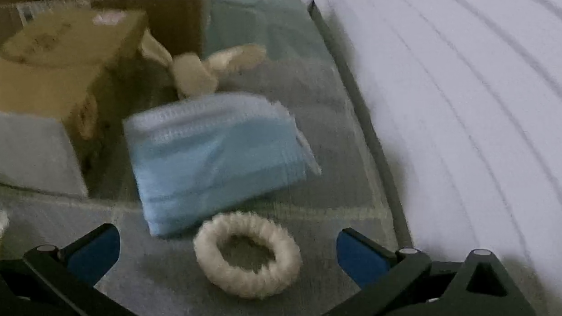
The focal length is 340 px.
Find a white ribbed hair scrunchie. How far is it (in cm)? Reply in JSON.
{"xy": [277, 275], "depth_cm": 13.6}
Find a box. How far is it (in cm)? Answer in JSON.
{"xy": [36, 119], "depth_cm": 13.6}
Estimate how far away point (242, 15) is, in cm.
35.7
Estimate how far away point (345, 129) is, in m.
0.228
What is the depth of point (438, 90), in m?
0.164
